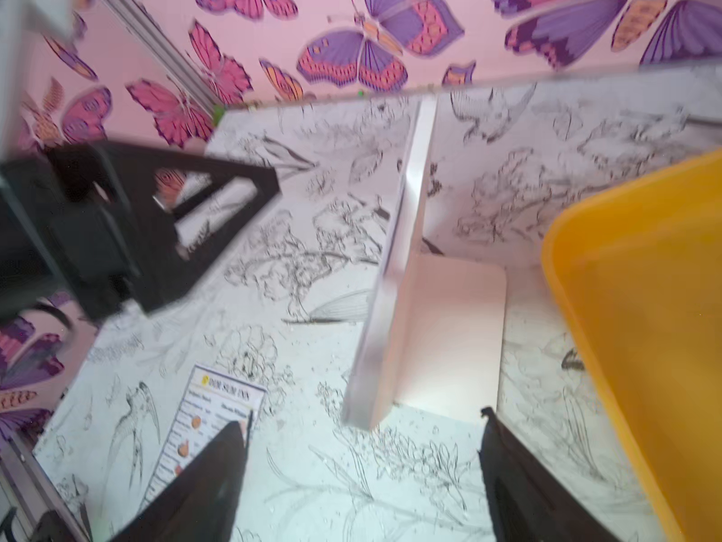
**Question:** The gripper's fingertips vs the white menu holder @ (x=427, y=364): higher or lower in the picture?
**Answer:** lower

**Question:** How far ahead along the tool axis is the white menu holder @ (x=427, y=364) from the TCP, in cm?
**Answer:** roughly 17.4 centimeters

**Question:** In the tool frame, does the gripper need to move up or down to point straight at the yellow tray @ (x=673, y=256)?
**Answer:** down

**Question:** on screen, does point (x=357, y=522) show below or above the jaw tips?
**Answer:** below

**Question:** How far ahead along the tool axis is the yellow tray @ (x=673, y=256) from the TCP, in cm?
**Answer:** roughly 18.0 centimeters

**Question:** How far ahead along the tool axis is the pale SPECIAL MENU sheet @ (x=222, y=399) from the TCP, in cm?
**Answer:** roughly 22.3 centimeters

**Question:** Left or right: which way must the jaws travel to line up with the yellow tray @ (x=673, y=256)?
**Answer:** right

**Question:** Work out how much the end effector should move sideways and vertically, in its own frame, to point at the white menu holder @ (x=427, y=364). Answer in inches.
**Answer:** right: 2.6 inches; down: 5.3 inches

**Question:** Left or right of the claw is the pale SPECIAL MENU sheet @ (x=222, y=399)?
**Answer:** left

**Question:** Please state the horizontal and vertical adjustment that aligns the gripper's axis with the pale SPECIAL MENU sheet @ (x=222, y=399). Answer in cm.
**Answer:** left: 18.5 centimeters; down: 24.1 centimeters

